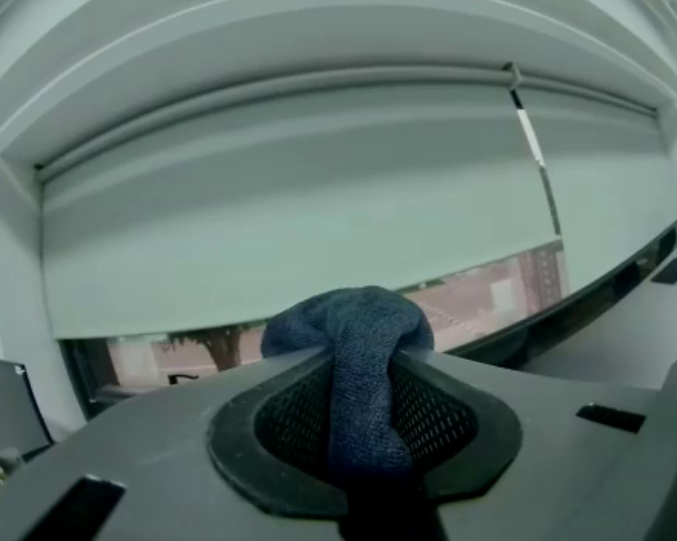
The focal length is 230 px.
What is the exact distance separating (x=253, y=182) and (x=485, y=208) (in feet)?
2.05

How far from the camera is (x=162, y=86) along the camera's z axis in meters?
0.42

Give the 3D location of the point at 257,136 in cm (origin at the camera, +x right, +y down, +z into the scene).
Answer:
(-21.8, -34.6, 52.9)

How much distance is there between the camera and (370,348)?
0.311ft

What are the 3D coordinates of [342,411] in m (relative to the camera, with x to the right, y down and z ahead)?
(0.001, 0.060, 0.094)

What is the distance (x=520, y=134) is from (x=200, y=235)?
39.58 inches

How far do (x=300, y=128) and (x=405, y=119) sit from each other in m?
0.29

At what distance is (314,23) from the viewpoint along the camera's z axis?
347 millimetres

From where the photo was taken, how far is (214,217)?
1.764 feet

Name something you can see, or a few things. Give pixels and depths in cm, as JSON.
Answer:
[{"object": "blue cloth", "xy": [357, 361], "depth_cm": 9.3}]

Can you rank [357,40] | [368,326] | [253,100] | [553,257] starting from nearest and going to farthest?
[368,326] → [357,40] → [253,100] → [553,257]

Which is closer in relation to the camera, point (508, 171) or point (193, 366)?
point (508, 171)

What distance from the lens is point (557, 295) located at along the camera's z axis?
60.9 centimetres

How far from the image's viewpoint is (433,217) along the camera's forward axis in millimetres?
553

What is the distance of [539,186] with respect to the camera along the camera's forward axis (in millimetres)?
557

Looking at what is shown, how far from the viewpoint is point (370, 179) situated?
544 mm

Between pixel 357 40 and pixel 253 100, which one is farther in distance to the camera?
pixel 253 100

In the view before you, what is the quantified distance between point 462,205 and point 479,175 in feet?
0.36
